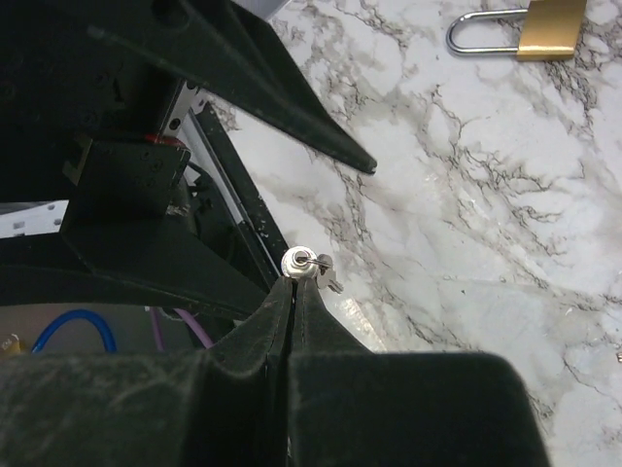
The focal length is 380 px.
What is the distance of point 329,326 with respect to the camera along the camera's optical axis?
0.309 ft

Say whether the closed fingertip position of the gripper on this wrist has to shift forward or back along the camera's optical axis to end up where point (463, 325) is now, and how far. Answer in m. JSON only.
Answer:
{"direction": "forward", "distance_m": 0.171}

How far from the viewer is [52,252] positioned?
0.132 metres

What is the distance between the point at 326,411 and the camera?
0.104 feet

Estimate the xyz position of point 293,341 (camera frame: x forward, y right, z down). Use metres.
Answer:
(0.085, -0.004, 0.024)

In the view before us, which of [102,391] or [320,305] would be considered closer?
[102,391]

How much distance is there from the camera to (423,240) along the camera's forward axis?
35.1 cm

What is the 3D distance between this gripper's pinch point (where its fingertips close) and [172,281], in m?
0.050

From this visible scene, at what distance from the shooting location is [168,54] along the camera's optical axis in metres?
0.104

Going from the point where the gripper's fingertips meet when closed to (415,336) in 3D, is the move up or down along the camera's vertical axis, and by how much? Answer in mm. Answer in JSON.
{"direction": "down", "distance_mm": 68}

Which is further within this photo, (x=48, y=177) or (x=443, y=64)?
(x=443, y=64)

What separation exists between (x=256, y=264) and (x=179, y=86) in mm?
277

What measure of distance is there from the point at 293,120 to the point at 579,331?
0.936 feet

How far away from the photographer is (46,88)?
114 millimetres

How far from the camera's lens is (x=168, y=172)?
17.6 cm

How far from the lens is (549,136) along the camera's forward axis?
32.6 cm

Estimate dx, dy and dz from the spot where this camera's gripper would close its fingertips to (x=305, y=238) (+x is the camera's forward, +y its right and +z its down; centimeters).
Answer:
(25.5, -0.2, -1.6)

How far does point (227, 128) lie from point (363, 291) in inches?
10.98

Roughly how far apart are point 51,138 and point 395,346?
29.4 cm

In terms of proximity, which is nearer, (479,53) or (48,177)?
(48,177)

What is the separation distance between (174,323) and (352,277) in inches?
8.82

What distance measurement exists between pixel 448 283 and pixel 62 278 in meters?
0.288

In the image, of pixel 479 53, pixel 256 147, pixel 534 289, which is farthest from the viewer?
pixel 256 147

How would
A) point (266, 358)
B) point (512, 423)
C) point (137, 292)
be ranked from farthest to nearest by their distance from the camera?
point (137, 292) > point (266, 358) > point (512, 423)

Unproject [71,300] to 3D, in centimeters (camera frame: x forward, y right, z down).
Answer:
(13.7, -8.8, 2.3)

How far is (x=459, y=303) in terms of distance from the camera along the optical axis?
1.067 ft

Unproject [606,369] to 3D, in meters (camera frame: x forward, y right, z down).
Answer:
(0.272, 0.212, 0.096)
